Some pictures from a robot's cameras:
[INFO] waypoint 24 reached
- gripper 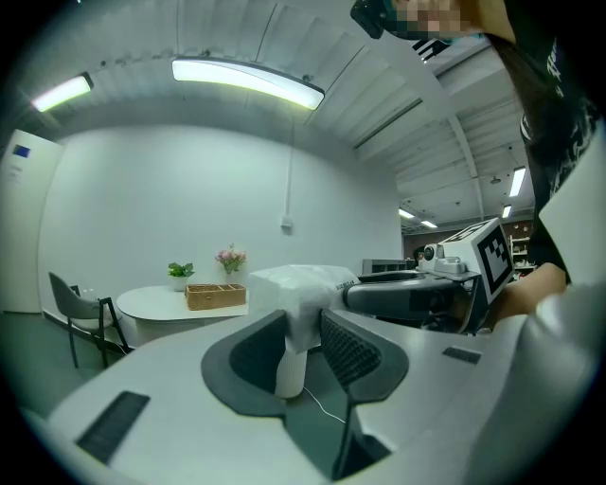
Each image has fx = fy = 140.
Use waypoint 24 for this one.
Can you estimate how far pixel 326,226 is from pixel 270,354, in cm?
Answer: 153 cm
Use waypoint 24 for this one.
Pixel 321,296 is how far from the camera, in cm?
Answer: 11 cm
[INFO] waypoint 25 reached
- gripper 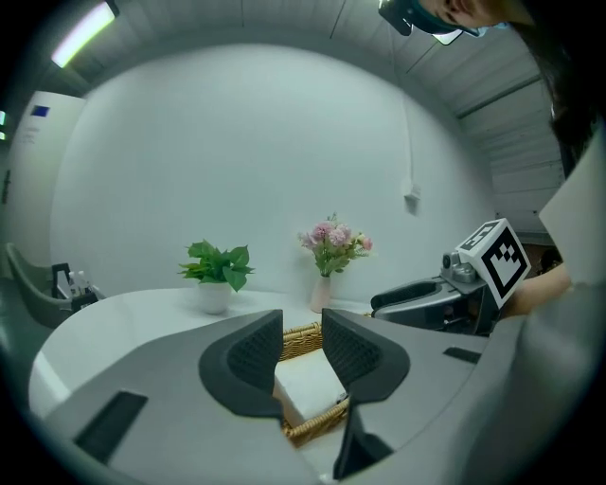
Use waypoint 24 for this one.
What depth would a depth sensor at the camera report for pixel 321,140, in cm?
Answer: 164 cm
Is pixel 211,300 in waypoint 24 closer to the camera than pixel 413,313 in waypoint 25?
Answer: no
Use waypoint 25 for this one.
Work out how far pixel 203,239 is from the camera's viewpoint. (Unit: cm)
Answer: 53 cm
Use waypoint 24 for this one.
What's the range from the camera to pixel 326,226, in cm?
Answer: 156 cm
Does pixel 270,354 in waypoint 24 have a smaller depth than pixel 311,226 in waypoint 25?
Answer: yes
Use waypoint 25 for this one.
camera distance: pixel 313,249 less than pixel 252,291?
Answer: yes
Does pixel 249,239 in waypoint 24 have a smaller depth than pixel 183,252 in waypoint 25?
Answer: no
